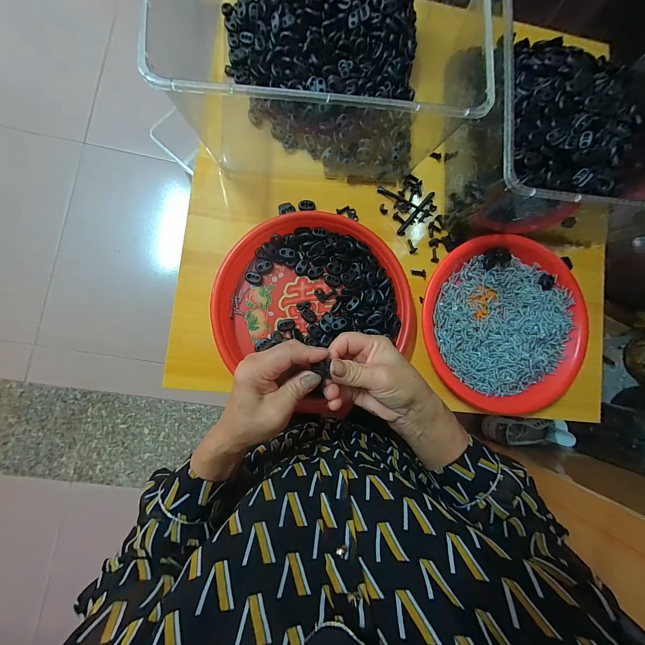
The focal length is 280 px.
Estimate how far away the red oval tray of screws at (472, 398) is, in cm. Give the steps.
Opposite edges: (504, 233), (504, 415)
Actual span ≈ 24.0 cm
Span in pixels = 415 - 233 = 182 px
Distance = focal length * actual span / span in pixels = 280 * 24.0 / 182 = 36.9 cm
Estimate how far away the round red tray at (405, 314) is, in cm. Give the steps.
Opposite edges: (209, 316), (416, 316)
Actual span ≈ 25.6 cm
Span in pixels = 416 - 209 = 207 px
Distance = focal length * actual span / span in pixels = 280 * 25.6 / 207 = 34.6 cm
